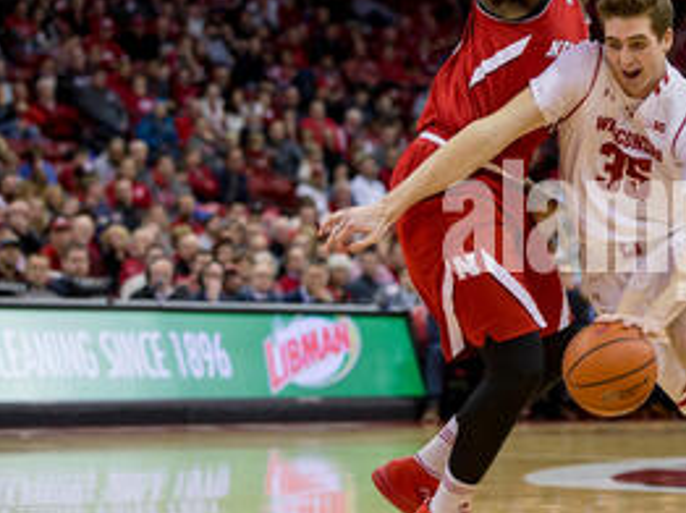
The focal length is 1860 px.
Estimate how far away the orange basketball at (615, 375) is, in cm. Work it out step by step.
Edge pixels: (609, 321), (609, 418)
Real size ≈ 29.7 cm
Size in pixels = 418 - 321 = 97 px
Distance = focal length * real size / size in pixels = 1860 * 29.7 / 97 = 569.5 cm
